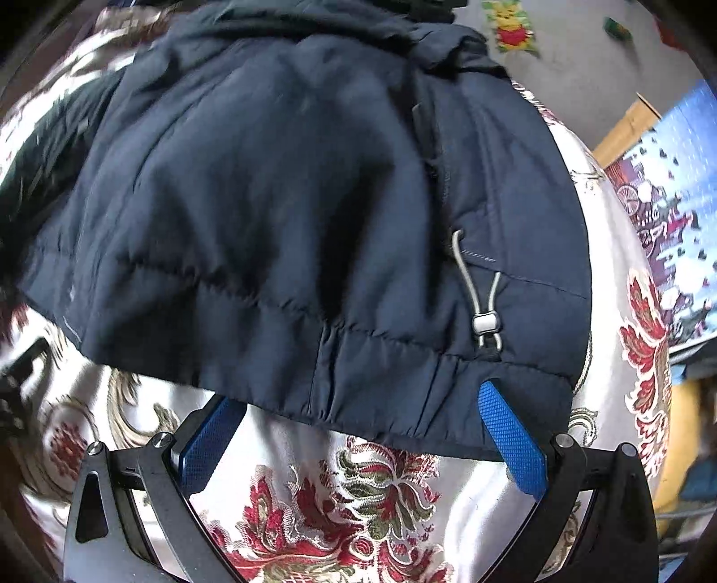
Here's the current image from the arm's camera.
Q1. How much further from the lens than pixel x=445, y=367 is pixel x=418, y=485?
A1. I'd say 2.1 cm.

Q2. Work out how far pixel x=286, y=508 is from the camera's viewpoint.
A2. Approximately 13.1 cm.

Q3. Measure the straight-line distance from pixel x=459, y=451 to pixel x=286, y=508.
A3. That's roughly 11.2 cm.

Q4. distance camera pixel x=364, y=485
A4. Pixel x=364, y=485 sits about 14.7 cm away.

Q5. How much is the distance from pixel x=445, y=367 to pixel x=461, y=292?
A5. Around 4.3 cm, point to point.

